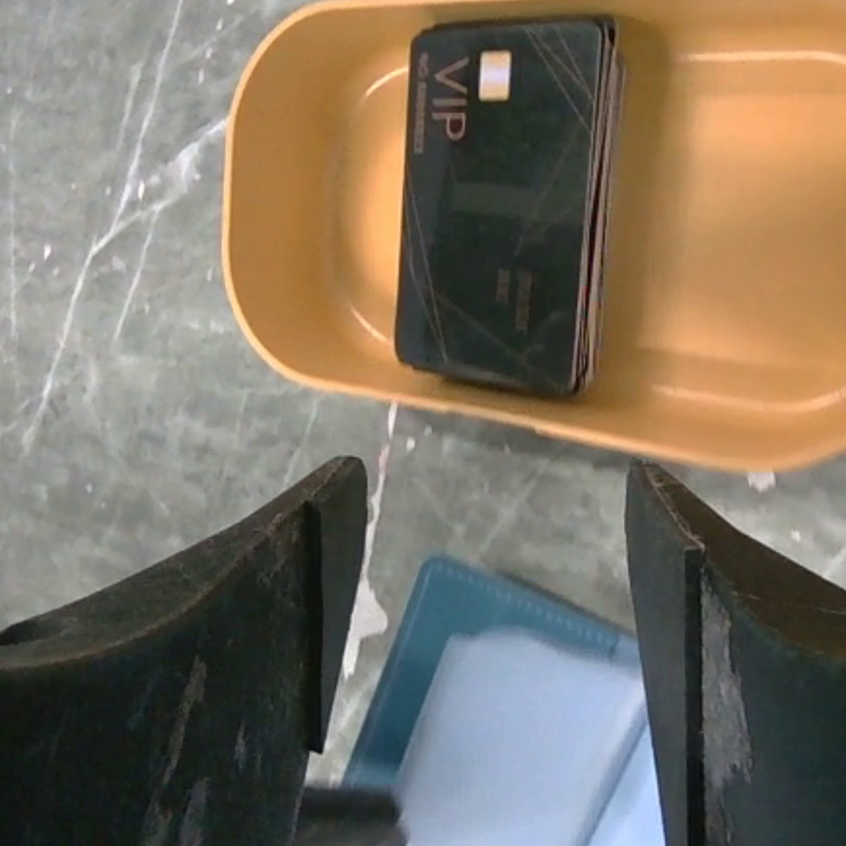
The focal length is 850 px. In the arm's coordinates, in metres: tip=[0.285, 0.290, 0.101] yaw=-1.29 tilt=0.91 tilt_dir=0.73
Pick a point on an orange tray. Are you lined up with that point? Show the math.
Orange tray: pixel (794, 117)
Going straight down, the gripper lands at: (646, 430)
Offset right in the image ≈ 0.031 m
Offset up in the image ≈ 0.076 m
Image right, in the arm's axes = (cos(yaw), sin(yaw)) = (cos(-1.29), sin(-1.29)) = (0.277, -0.961)
Image up, in the arm's axes = (-sin(yaw), cos(yaw)) = (0.961, 0.277)
Move = offset right * image right + offset up * image up = 0.031 * (0.277, -0.961) + 0.076 * (0.961, 0.277) = (0.082, -0.009) m
New position = tip + move = (0.285, 0.290) + (0.082, -0.009) = (0.367, 0.281) m
Distance to move = sqrt(0.082^2 + (-0.009)^2) = 0.082 m
Lined up (within 0.02 m)? 0.082 >= 0.02, so no
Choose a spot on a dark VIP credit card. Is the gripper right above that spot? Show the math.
Dark VIP credit card: pixel (514, 82)
Going straight down, the gripper lands at: (646, 430)
Offset right in the image ≈ -0.028 m
Offset up in the image ≈ 0.085 m
Image right, in the arm's axes = (cos(yaw), sin(yaw)) = (cos(-1.29), sin(-1.29)) = (0.277, -0.961)
Image up, in the arm's axes = (-sin(yaw), cos(yaw)) = (0.961, 0.277)
Move = offset right * image right + offset up * image up = -0.028 * (0.277, -0.961) + 0.085 * (0.961, 0.277) = (0.074, 0.050) m
New position = tip + move = (0.285, 0.290) + (0.074, 0.050) = (0.359, 0.340) m
Distance to move = sqrt(0.074^2 + 0.050^2) = 0.089 m
Lined up (within 0.02 m)? 0.089 >= 0.02, so no
